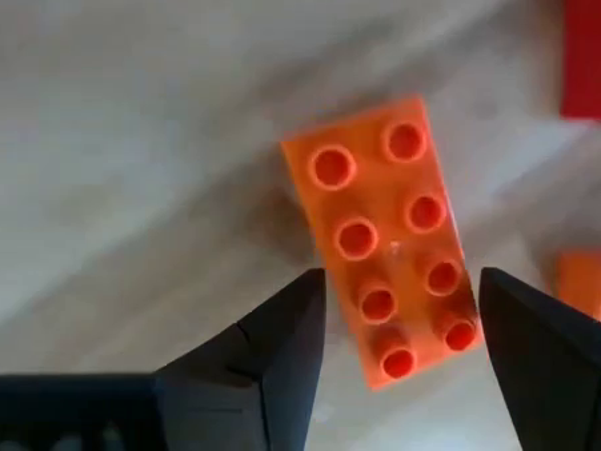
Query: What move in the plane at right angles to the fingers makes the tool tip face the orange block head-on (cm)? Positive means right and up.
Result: [-0.7, +1.7]
